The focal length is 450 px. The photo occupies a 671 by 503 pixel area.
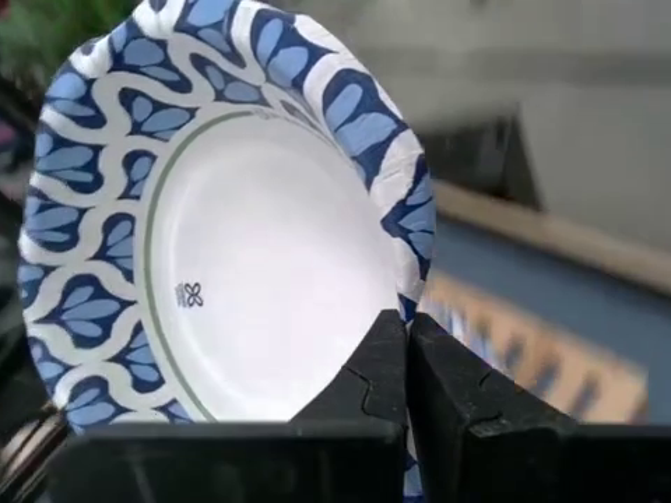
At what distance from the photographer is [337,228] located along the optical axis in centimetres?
16.1

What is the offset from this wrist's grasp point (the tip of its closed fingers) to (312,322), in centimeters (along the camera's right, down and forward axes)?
(-2.5, 0.7, 5.9)

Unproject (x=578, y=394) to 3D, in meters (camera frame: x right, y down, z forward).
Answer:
(0.151, 0.089, 0.272)

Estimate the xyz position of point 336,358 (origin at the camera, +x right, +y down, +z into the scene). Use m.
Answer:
(0.000, 0.038, 0.162)

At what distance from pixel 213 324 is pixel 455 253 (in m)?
0.466

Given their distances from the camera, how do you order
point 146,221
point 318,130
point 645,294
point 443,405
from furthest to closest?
point 645,294 > point 146,221 > point 318,130 > point 443,405

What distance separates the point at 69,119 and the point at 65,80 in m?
0.014

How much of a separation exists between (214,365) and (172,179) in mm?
82

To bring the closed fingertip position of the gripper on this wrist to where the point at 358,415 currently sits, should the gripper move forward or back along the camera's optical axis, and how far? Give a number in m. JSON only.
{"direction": "back", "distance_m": 0.048}

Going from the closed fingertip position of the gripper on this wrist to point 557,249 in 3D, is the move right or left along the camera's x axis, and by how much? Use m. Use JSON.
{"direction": "right", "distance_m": 0.253}

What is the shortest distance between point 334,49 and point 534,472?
107 mm

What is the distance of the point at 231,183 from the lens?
187 mm

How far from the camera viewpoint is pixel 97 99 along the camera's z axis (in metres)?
0.179

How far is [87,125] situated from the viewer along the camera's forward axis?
18.4 cm

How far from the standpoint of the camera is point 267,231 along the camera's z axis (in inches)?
7.06

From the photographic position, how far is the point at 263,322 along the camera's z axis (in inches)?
7.17

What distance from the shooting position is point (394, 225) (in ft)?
0.336

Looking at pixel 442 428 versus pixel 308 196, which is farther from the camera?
pixel 308 196

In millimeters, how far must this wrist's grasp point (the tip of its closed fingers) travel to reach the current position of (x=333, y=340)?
58

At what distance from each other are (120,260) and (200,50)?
101 mm

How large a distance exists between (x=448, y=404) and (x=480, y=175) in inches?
41.91

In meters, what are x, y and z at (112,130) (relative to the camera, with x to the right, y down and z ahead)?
(-0.089, -0.049, 0.187)

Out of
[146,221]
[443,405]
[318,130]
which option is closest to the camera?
[443,405]

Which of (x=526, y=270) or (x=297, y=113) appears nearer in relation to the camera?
(x=297, y=113)

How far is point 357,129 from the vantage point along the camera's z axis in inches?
4.33

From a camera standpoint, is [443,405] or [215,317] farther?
[215,317]

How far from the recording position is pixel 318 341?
166mm
